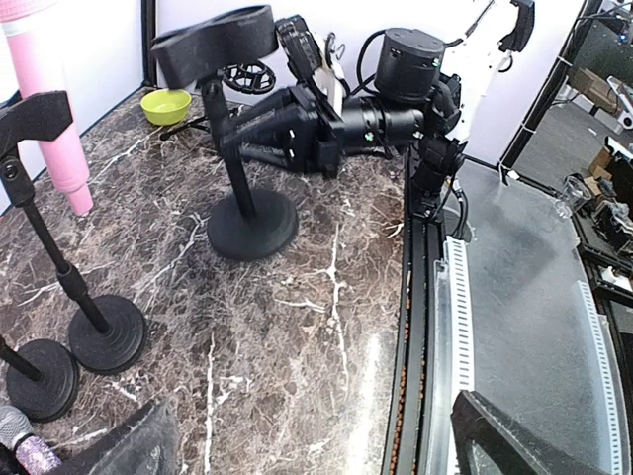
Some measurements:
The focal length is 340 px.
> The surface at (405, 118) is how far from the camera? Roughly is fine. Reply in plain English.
Approximately 31 cm.
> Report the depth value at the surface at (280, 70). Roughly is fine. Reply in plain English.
Its depth is about 78 cm.
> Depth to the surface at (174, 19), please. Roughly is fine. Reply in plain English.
Depth: 71 cm.
